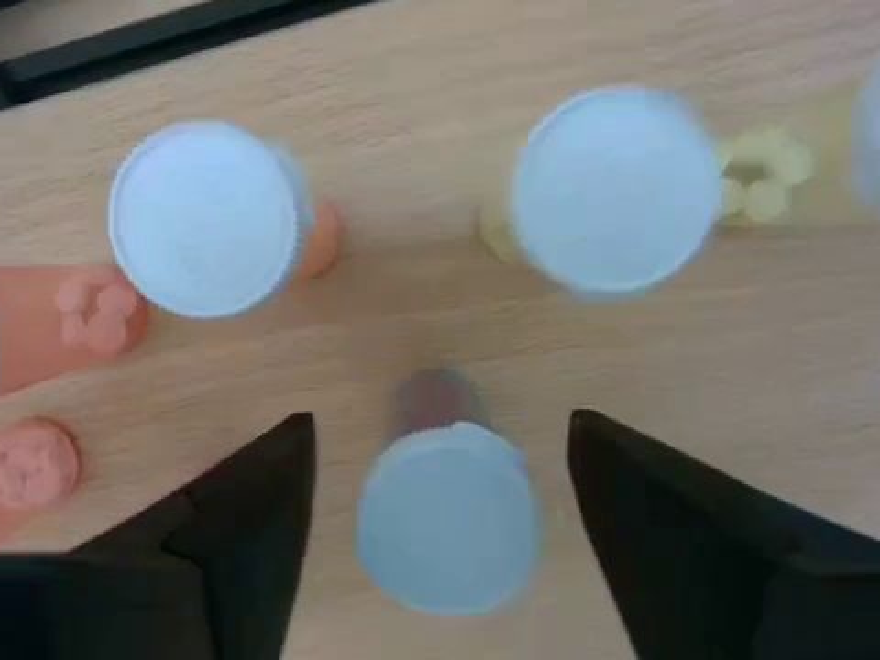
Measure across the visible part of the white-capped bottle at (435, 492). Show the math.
Real size ≈ 2.4 cm
Opposite edges: (362, 492), (536, 492)
Size in pixels = 536 − 362 = 174 px
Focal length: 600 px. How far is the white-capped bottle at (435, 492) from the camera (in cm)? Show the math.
Distance = focal length × real size / size in pixels = 600 × 2.4 / 174 = 8.3 cm
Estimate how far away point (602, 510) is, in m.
0.09
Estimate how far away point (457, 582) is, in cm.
8.5
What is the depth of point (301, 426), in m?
0.10
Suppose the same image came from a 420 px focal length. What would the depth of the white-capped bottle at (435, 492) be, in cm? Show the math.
Distance = focal length × real size / size in pixels = 420 × 2.4 / 174 = 5.8 cm
